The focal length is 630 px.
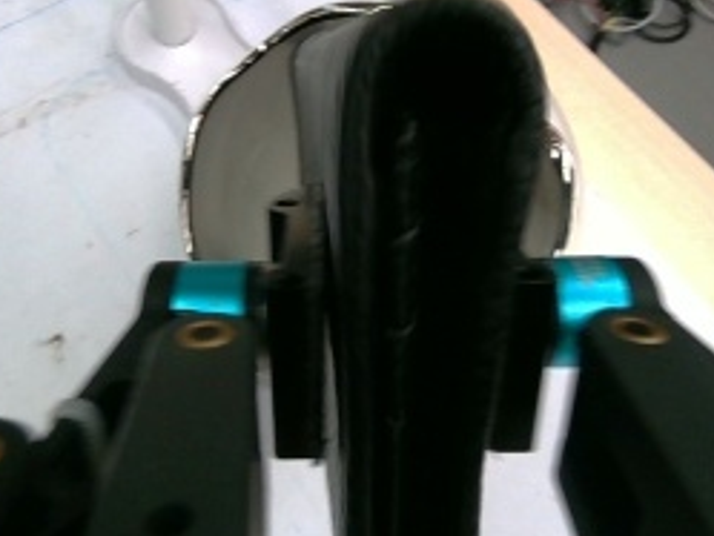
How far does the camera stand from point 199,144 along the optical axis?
0.21 meters

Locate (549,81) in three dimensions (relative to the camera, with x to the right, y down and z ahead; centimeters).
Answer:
(10.5, -10.2, 34.5)

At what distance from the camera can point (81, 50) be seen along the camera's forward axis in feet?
1.05

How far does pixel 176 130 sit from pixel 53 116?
2.44 inches

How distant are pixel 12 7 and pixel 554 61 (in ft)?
0.98

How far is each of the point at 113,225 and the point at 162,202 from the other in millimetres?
24

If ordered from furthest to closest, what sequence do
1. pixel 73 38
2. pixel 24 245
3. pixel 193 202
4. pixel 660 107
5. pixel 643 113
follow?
pixel 660 107
pixel 643 113
pixel 73 38
pixel 24 245
pixel 193 202

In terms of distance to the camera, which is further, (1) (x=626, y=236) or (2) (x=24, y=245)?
(1) (x=626, y=236)

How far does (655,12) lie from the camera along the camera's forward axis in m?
1.21

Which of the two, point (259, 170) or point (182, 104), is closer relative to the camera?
point (259, 170)

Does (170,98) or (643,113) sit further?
(643,113)

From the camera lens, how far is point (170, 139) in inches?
11.94

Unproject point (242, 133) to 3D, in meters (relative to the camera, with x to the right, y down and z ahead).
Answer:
(-0.041, -0.048, 0.222)

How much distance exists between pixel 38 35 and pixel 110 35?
0.04 meters

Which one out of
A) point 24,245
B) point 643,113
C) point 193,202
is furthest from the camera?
point 643,113

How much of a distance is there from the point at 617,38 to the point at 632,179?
3.381 ft

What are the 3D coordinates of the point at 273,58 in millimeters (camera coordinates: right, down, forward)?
(-29, -73, 216)

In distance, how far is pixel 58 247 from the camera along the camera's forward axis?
0.912 ft

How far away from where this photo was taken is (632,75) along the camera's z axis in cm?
117.7

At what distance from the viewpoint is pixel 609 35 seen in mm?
1205

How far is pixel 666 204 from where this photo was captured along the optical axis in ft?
1.05

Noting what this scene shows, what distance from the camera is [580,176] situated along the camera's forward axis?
0.32 metres

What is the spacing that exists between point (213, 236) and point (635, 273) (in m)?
0.15
